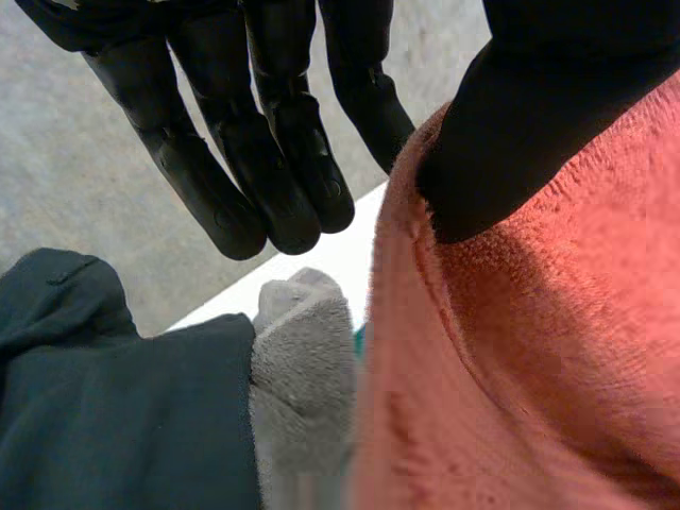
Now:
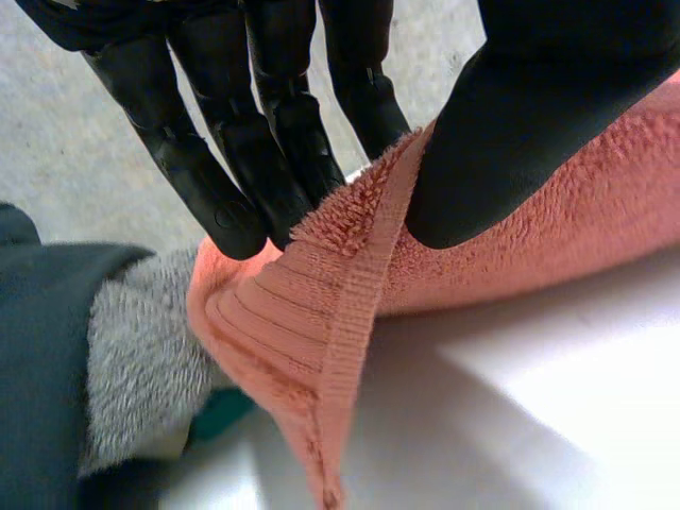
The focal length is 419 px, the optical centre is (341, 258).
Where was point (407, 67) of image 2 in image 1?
[434, 76]
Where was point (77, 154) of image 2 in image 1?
[126, 182]
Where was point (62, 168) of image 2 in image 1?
[114, 195]
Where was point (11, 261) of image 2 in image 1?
[165, 368]
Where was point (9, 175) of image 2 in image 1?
[67, 205]
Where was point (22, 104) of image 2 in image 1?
[75, 138]
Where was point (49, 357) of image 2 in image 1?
[230, 465]
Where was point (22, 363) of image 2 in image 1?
[213, 472]
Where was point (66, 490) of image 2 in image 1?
out of view
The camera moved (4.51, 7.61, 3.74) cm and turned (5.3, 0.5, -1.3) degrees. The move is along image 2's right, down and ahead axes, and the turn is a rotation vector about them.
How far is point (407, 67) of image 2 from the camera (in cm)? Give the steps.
In image 1: (434, 76)
Lens distortion: small
With the camera's turn undone = (434, 76) rotated by (-5.3, -0.5, 1.3) degrees = (431, 123)
Disparity in y = 123 − 67 = 56 px
Pixels from centre = 123 − 258 = -135 px
Depth = (focal length × move down − pixels from centre × move ahead) / disparity = (419 × 7.61 − (-135) × 3.74) / 56 = (3188.59 − (-504.9)) / 56 = 3693.49 / 56 = 66.0 cm
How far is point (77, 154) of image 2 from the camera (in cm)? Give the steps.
In image 1: (126, 182)
Lens distortion: small
With the camera's turn undone = (126, 182) rotated by (-5.3, -0.5, 1.3) degrees = (126, 216)
Disparity in y = 216 − 154 = 62 px
Pixels from centre = 216 − 258 = -42 px
Depth = (focal length × move down − pixels from centre × move ahead) / disparity = (419 × 7.61 − (-42) × 3.74) / 62 = (3188.59 − (-157.08)) / 62 = 3345.67 / 62 = 54.0 cm
